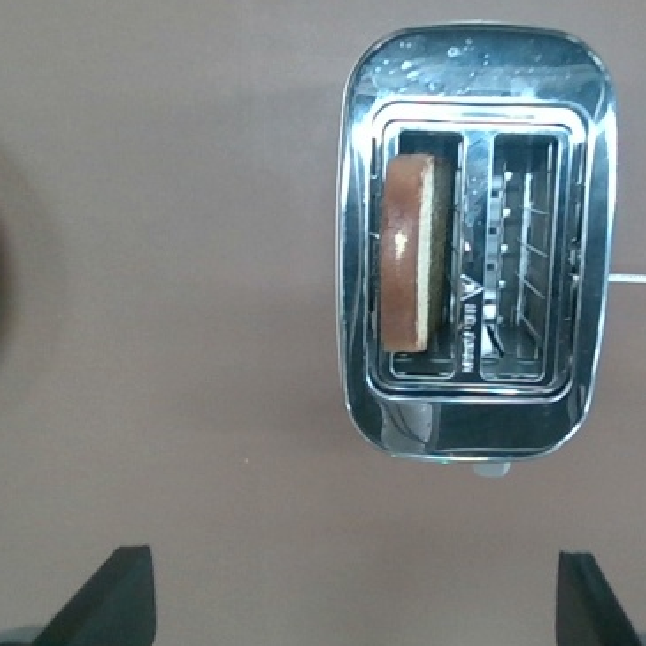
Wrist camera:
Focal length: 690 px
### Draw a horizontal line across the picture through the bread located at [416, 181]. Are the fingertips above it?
no

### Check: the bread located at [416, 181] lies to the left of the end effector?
no

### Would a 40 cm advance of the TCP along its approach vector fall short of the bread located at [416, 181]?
no

